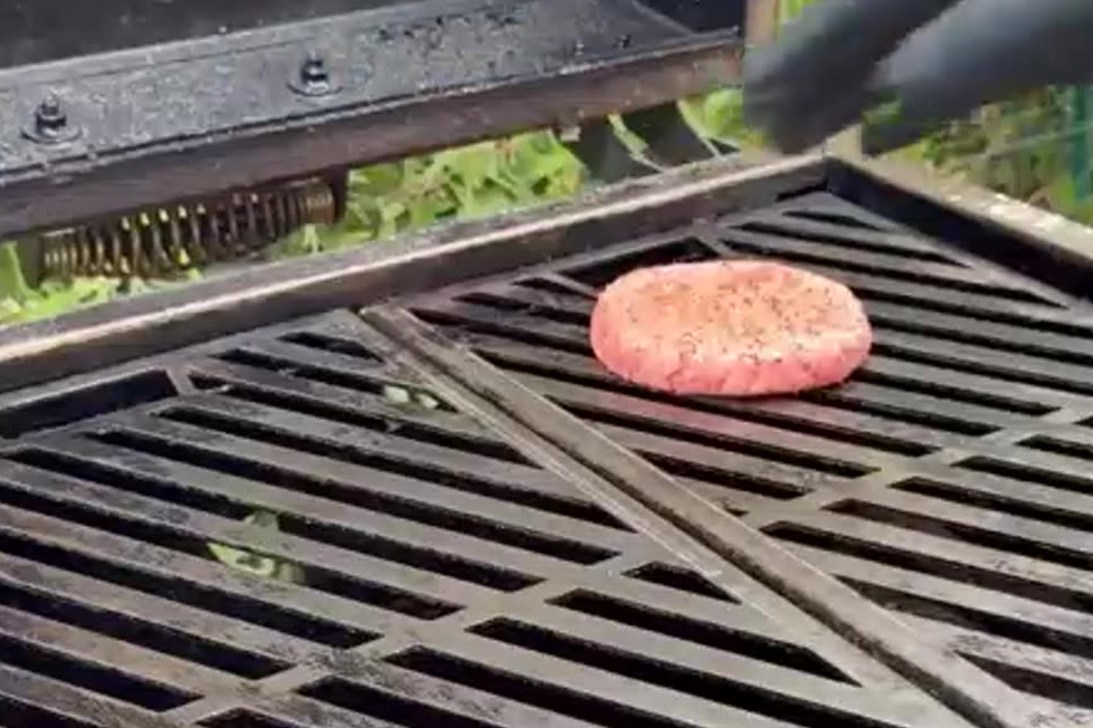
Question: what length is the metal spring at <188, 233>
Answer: 0.5 ft

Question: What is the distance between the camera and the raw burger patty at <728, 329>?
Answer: 4.8 ft

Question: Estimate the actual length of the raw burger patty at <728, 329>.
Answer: 0.4 ft

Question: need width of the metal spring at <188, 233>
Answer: 0.1 ft

